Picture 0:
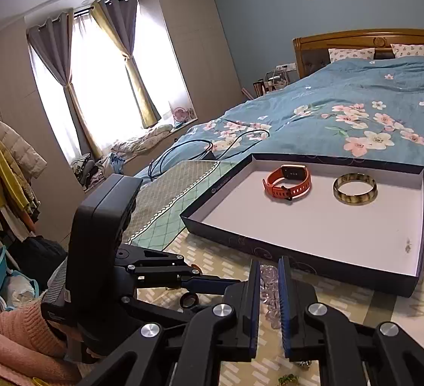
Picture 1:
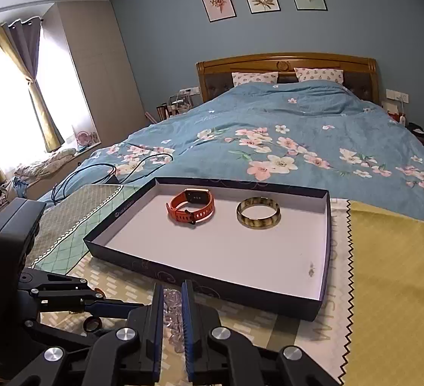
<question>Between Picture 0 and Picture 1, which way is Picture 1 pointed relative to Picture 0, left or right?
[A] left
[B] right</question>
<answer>[B]</answer>
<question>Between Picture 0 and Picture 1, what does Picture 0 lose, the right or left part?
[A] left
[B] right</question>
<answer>[B]</answer>
